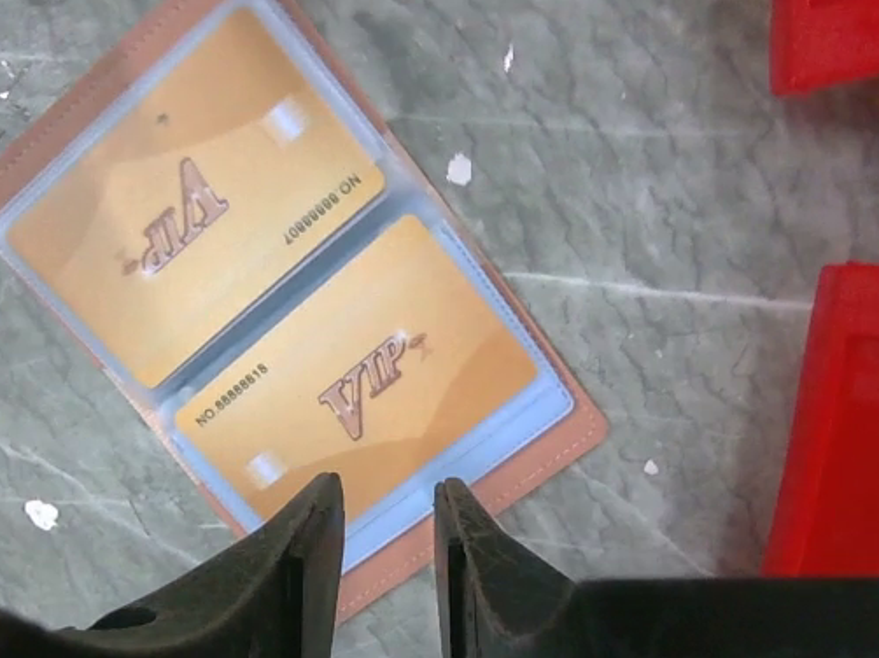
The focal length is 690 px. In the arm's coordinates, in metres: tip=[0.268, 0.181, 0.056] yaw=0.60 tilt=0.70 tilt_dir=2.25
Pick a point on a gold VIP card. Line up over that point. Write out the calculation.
Gold VIP card: at (232, 172)
Spot straight below the gripper: (411, 441)
Gap right in the picture ≈ -0.045 m
Gap up in the picture ≈ 0.069 m
Picture right, in the arm's axes = (cos(yaw), sin(yaw)) = (cos(0.60), sin(0.60)) = (0.825, 0.565)
Picture up, in the arm's axes = (-sin(yaw), cos(yaw)) = (-0.565, 0.825)
Move = gap right · picture right + gap up · picture up = -0.045 · (0.825, 0.565) + 0.069 · (-0.565, 0.825) = (-0.076, 0.032) m
Target = tip + move = (0.268, 0.181) + (-0.076, 0.032) = (0.192, 0.213) m
Length of the move = √((-0.076)² + 0.032²) = 0.082 m
Lined up before the move (within 0.02 m)? 0.082 ≥ 0.02, so no
